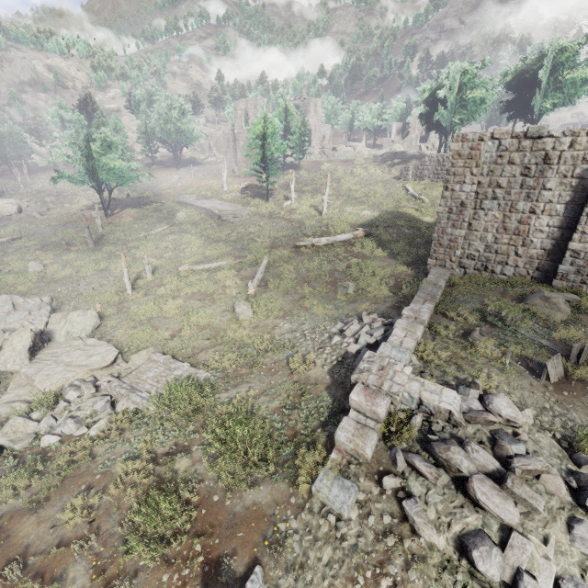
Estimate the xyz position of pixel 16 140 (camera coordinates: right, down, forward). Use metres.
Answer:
(-65.19, -36.22, 69.19)

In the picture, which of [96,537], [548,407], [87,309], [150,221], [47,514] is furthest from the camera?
[150,221]

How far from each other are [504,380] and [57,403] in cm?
1399

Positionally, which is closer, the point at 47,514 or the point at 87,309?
the point at 47,514

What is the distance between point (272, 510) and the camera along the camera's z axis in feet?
20.2

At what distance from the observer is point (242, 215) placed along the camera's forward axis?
31.6 metres

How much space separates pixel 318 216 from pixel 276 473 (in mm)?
24927

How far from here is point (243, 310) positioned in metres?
13.7

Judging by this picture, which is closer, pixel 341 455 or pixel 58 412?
pixel 341 455

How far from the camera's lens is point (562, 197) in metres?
11.7

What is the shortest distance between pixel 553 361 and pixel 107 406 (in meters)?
13.1

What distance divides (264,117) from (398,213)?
18427 millimetres

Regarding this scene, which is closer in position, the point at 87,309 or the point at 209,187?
the point at 87,309

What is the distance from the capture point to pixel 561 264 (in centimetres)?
1216

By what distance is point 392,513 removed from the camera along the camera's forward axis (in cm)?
588

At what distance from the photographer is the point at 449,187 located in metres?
13.4

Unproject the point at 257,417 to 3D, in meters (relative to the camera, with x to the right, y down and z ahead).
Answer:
(-0.97, 3.31, 7.88)

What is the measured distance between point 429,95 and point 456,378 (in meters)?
40.9

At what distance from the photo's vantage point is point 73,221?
116 ft

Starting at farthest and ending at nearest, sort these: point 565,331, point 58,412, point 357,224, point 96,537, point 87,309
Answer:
point 357,224
point 87,309
point 565,331
point 58,412
point 96,537

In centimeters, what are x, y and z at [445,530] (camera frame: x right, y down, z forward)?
(282, 441, 548)

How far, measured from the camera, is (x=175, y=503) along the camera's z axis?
245 inches

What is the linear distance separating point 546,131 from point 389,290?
846cm
